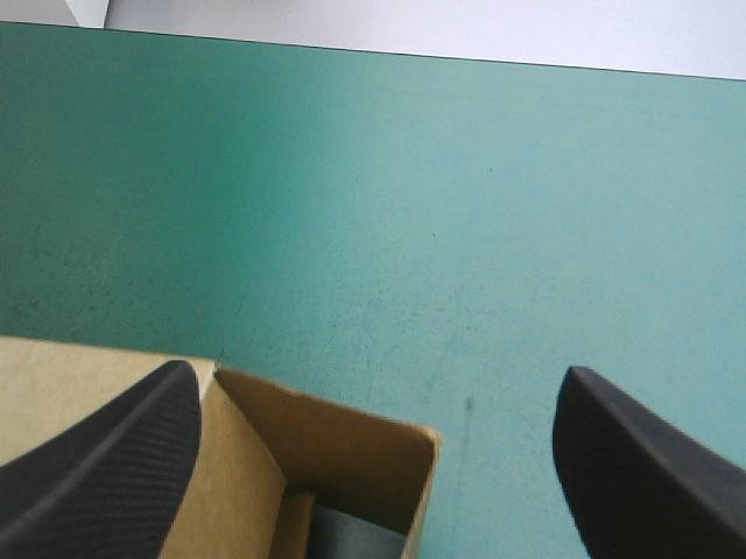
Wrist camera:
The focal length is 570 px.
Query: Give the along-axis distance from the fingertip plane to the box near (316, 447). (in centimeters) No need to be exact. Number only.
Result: 15
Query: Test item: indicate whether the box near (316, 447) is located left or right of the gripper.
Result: left
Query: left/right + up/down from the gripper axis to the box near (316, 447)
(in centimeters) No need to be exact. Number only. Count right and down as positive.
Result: [-3, 14]
